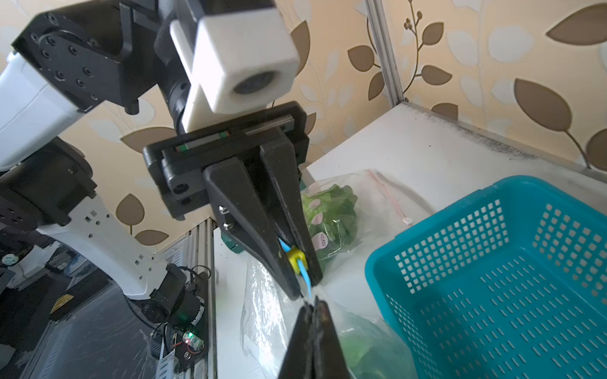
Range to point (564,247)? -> It's roughly 316 millimetres from the lens.
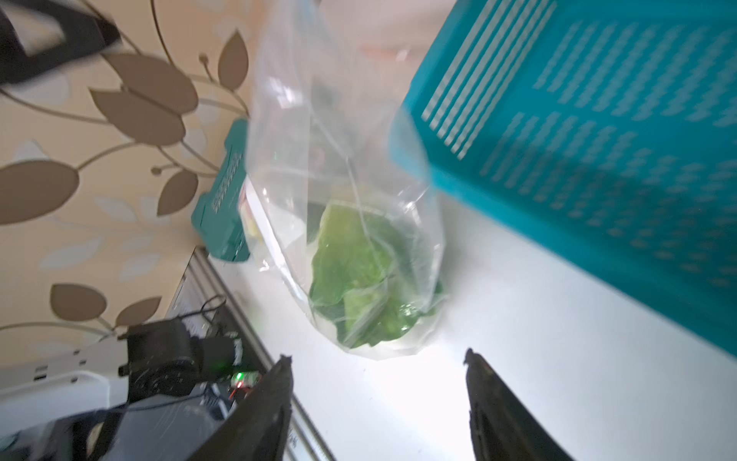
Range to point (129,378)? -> It's roughly 312 millimetres from the lens.
